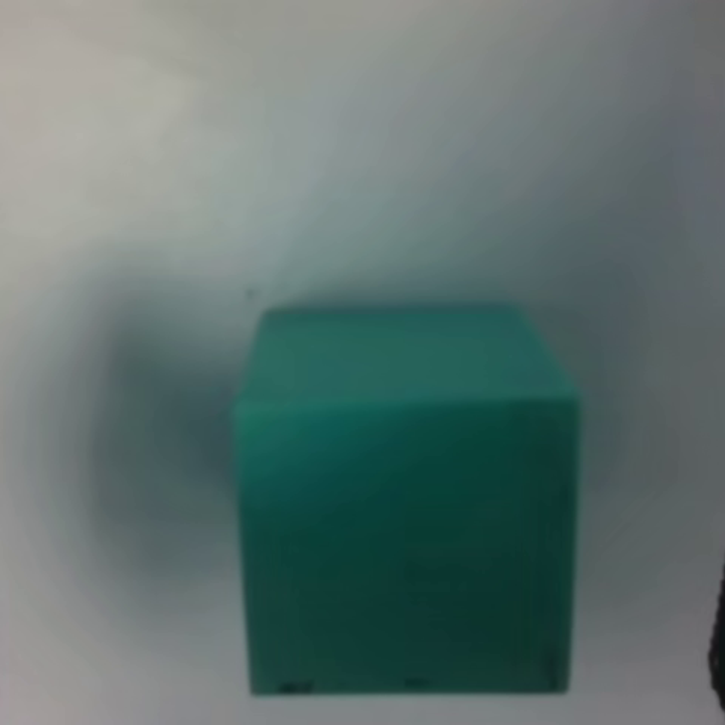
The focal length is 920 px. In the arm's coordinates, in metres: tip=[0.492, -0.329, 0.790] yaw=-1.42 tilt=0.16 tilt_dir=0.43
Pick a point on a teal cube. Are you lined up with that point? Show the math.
Teal cube: pixel (407, 500)
Where the gripper would land: (330, 592)
Error right in the picture ≈ 0.009 m
Error up in the picture ≈ 0.017 m
Picture right, in the arm's axes = (cos(yaw), sin(yaw)) = (cos(-1.42), sin(-1.42)) = (0.150, -0.989)
Picture up, in the arm's axes = (-sin(yaw), cos(yaw)) = (0.989, 0.150)
Move = error right × picture right + error up × picture up = 0.009 × (0.150, -0.989) + 0.017 × (0.989, 0.150) = (0.018, -0.006) m
Goal = tip + move = (0.492, -0.329) + (0.018, -0.006) = (0.510, -0.335) m
Length of the move = √(0.018² + (-0.006)²) = 0.019 m
Lined up (within 0.02 m)? 0.019 < 0.02, so yes
